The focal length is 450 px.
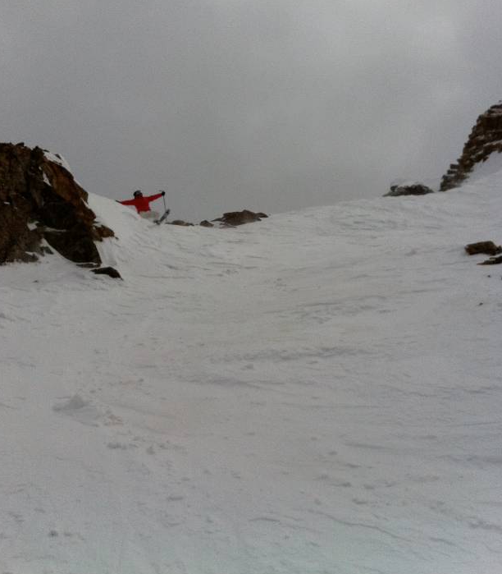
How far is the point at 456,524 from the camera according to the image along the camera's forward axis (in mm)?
3208

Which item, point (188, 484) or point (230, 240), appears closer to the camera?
point (188, 484)

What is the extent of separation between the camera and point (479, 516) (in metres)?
3.26

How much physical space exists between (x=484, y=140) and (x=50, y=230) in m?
29.4

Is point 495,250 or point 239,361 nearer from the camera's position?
point 239,361

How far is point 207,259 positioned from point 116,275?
9.70ft

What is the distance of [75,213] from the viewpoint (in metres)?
11.4

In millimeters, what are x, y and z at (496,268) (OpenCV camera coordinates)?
(4729, -351, 8769)

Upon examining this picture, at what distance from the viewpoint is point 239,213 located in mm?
20083

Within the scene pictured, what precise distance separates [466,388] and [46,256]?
30.9 ft

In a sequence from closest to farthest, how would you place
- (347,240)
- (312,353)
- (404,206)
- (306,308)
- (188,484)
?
(188,484) < (312,353) < (306,308) < (347,240) < (404,206)

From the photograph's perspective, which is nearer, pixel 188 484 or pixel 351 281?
pixel 188 484

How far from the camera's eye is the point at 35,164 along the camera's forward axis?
38.1 ft

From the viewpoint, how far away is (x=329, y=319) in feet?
25.9

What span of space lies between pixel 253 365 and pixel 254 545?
3463 millimetres

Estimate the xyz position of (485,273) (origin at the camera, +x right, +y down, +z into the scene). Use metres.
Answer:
(4.45, -0.25, 8.65)

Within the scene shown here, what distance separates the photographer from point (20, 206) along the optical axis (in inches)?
431

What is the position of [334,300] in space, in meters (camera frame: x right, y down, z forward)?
(1.61, 0.25, 8.80)

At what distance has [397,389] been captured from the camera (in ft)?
17.3

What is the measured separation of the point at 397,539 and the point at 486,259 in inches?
312

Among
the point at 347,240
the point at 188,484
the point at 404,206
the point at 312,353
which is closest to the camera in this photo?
the point at 188,484

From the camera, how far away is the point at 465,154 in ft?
101

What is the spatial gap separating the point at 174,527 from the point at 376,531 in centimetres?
143
